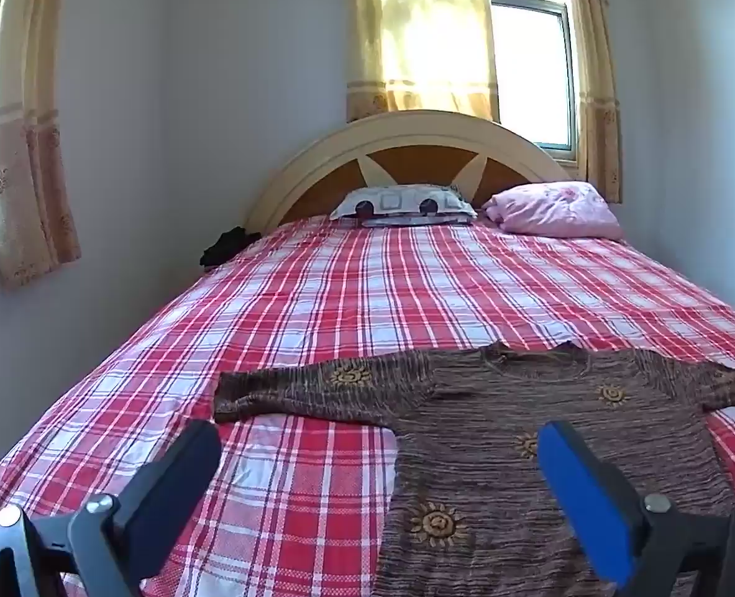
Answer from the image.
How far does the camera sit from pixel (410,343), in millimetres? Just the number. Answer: 643
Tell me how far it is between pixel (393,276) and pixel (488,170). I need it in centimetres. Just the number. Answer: 117.2
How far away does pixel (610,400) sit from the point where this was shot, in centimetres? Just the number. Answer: 43.4
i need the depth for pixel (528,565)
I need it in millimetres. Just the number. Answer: 241
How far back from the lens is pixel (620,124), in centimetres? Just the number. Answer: 165.1
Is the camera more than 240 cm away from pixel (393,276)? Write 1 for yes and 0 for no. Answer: 0
